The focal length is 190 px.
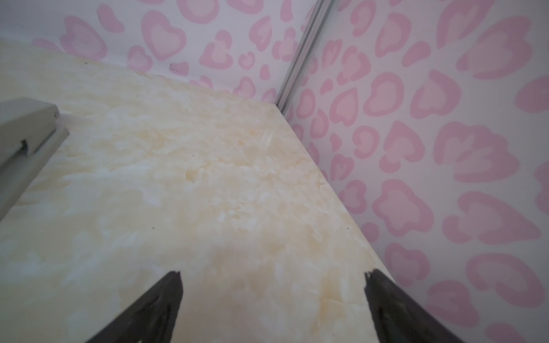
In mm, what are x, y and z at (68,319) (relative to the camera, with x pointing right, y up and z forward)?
(-132, -89, 123)

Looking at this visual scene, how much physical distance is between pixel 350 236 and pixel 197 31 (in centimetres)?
44.5

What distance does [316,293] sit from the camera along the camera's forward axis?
0.20m

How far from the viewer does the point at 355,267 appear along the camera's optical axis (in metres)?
0.25

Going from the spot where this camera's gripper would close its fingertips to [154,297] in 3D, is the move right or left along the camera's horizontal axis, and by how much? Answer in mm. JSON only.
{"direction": "left", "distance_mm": 45}

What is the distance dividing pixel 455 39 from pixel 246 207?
0.35 meters

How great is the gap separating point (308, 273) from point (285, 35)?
0.46 metres

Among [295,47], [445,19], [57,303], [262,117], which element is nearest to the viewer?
[57,303]

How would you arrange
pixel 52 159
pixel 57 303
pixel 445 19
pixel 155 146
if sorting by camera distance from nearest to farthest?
pixel 57 303 < pixel 52 159 < pixel 155 146 < pixel 445 19

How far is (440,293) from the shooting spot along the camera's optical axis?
0.28m

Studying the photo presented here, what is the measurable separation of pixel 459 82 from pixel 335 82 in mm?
212

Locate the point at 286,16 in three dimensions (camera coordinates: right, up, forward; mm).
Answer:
(30, 319, 419)

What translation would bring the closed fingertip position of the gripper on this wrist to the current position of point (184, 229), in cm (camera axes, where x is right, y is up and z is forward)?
(-8.8, -0.4, 9.9)

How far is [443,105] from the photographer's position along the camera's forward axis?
27.4 centimetres

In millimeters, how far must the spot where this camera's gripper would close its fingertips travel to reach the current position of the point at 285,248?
138

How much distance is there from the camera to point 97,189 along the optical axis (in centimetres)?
18.3

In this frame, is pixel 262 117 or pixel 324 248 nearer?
pixel 324 248

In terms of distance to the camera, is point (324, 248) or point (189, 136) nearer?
point (324, 248)

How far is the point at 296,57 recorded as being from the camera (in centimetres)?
47.8

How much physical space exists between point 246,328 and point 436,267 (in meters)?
0.29

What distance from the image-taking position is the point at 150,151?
0.784 feet

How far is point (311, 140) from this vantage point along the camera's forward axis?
0.48 meters

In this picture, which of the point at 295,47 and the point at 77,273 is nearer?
the point at 77,273

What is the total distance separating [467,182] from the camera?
25.4 cm

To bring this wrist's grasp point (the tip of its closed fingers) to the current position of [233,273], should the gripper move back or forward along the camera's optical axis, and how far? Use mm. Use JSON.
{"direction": "forward", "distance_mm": 89}

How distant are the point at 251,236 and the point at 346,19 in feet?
1.46

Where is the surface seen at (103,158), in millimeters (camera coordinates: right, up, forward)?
(-183, 14, 207)
